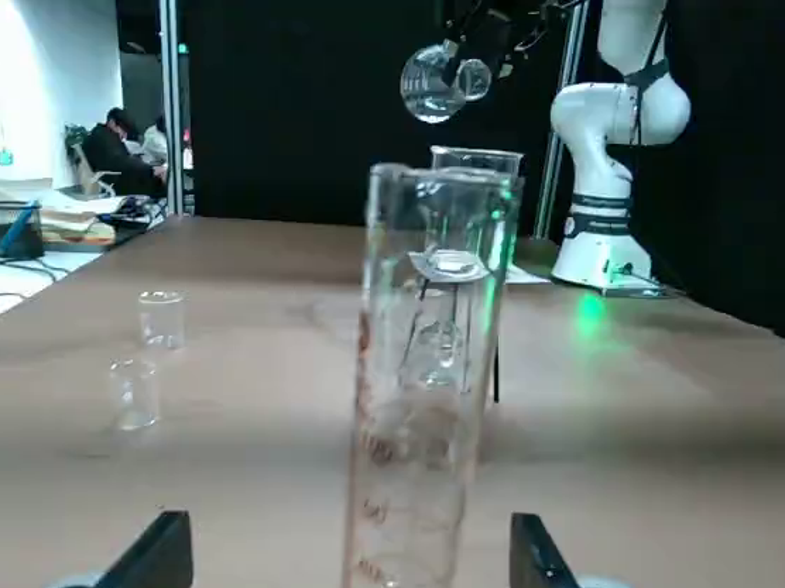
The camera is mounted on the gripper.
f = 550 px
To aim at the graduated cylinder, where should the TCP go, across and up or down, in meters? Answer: 0.017m right, 0.030m up.
